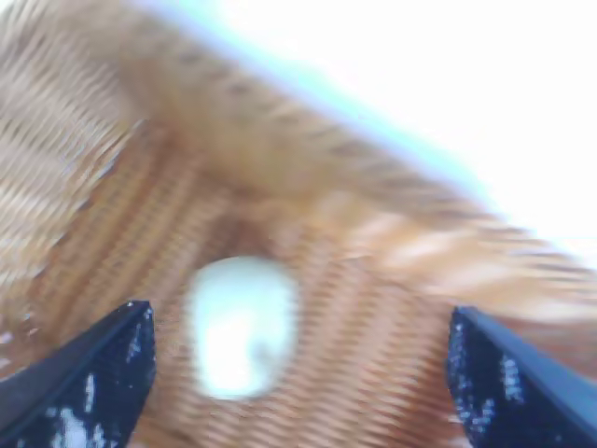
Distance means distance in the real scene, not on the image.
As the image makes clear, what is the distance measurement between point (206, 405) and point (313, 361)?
59mm

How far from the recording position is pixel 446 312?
0.258 meters

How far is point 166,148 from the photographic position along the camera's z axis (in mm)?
268

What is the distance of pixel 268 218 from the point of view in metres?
0.262

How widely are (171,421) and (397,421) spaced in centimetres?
11.5

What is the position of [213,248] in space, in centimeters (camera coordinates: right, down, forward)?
(-4.8, 1.9, 26.0)

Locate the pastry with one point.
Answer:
[241, 327]

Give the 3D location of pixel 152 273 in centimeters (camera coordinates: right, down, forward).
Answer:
(-8.0, 3.2, 25.8)

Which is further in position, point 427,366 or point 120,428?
point 427,366

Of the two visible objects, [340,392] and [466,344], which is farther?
[340,392]

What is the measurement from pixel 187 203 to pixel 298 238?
0.065m

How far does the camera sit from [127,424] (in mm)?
105

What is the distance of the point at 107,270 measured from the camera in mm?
259

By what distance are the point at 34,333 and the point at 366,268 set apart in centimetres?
17.9

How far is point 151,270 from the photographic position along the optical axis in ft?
0.849

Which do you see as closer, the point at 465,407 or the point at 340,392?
the point at 465,407

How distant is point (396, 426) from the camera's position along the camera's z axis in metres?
0.244

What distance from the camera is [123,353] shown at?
0.333 feet
